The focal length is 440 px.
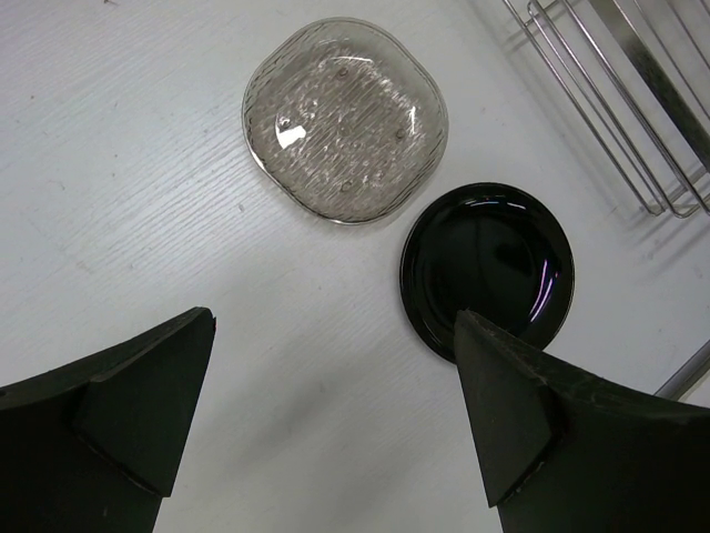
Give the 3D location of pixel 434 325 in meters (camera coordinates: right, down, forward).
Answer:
(0.067, 0.042, 0.336)

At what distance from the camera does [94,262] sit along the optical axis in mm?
312

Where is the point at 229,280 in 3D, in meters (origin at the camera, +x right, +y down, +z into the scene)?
(-0.088, 0.007, 0.328)

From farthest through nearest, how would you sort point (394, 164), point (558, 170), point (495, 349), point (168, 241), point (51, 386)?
point (558, 170), point (394, 164), point (168, 241), point (495, 349), point (51, 386)

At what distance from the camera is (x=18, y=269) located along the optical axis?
0.303 m

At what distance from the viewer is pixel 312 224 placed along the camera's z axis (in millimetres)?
340

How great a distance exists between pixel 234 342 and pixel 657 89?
1.093 ft

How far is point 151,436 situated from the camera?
0.105m

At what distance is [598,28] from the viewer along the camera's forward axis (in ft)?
1.267

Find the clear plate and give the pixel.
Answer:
(344,117)

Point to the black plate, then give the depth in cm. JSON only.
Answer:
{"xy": [488, 267], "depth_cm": 35.4}

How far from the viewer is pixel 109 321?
313 millimetres

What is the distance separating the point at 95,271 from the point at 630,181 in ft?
1.473

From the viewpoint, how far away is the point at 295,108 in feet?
1.103

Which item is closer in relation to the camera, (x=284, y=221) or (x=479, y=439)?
(x=479, y=439)

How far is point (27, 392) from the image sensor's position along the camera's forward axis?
0.255ft

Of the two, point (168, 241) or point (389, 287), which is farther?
point (389, 287)

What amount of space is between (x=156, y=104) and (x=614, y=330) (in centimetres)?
42.3

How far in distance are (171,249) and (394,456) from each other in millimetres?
237
